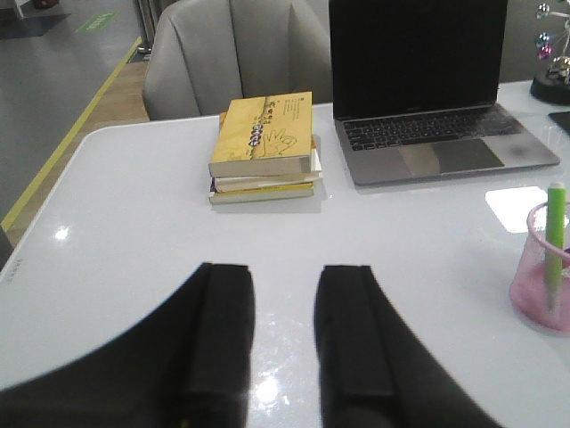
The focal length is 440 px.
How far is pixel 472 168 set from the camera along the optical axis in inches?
25.33

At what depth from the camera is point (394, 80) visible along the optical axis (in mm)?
778

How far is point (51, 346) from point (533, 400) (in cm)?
46.6

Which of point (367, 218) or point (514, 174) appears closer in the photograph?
point (367, 218)

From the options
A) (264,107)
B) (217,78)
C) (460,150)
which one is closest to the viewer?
(460,150)

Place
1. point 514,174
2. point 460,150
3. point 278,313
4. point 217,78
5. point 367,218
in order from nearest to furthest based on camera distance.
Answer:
point 278,313 < point 367,218 < point 514,174 < point 460,150 < point 217,78

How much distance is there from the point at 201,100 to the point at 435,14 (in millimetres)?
595

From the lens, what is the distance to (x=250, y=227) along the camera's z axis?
0.591m

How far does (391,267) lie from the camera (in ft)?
1.685

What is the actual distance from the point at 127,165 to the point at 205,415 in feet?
2.387

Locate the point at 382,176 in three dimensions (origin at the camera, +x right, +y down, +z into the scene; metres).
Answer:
(0.143, -0.025, 0.645)

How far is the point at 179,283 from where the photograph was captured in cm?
52.0

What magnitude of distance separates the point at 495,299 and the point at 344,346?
445 millimetres

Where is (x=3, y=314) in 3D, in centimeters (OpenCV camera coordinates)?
(-32.2, 13.7, 50.2)

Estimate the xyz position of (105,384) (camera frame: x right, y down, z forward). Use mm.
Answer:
(-27, 28, 65)

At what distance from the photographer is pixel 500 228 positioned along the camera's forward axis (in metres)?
0.552

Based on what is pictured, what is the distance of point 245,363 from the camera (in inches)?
3.14

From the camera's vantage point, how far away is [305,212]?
0.608 metres

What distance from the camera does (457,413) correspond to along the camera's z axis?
0.066 m

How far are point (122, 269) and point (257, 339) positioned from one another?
0.207 meters

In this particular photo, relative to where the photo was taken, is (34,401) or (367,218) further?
(367,218)

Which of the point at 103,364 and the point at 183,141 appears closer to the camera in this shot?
the point at 103,364

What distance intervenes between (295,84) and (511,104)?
20.24 inches
